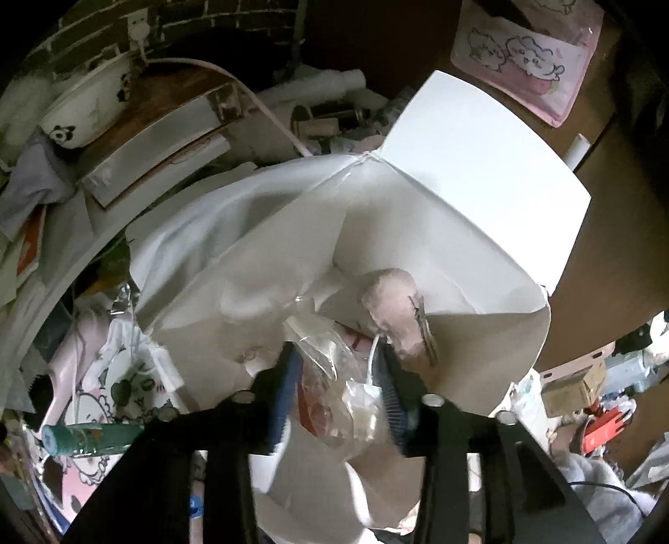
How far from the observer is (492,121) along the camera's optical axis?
10.1 centimetres

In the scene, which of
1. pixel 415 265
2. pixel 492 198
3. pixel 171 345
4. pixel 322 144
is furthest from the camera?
pixel 322 144

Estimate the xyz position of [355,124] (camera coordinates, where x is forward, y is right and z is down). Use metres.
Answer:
(0.307, 0.029, -0.223)

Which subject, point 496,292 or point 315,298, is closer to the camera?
point 496,292

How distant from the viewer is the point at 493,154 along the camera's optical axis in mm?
109

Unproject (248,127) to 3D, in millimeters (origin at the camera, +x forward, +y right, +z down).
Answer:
(201, -82, -149)

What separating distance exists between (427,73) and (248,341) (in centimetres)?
45.7

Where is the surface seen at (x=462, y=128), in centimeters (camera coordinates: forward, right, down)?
(11.0, 7.1, -8.6)

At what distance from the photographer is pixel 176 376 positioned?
83 millimetres

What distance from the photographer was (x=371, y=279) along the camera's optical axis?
0.235m

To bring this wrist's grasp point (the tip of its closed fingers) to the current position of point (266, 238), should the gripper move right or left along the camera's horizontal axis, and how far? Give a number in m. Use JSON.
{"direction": "left", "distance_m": 0.033}

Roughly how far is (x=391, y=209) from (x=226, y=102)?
0.581ft

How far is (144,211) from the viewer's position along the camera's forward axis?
180 mm

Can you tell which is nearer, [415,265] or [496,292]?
[496,292]

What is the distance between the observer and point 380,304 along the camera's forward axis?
0.192 meters

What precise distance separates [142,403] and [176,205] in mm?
189

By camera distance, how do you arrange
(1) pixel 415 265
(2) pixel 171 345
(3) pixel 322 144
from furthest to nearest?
(3) pixel 322 144
(1) pixel 415 265
(2) pixel 171 345

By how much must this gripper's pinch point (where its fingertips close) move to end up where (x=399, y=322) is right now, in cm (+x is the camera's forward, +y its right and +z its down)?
(6.2, 5.0, -0.6)

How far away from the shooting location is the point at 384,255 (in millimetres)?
201

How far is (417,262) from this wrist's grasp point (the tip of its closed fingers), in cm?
9.5

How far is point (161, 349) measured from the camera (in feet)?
0.278

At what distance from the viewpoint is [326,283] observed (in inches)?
9.85

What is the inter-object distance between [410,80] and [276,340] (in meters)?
0.447

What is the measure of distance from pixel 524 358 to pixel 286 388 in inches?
4.84

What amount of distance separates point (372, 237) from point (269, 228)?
0.096 m

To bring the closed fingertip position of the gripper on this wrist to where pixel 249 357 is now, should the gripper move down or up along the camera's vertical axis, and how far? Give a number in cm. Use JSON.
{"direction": "down", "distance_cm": 2.7}
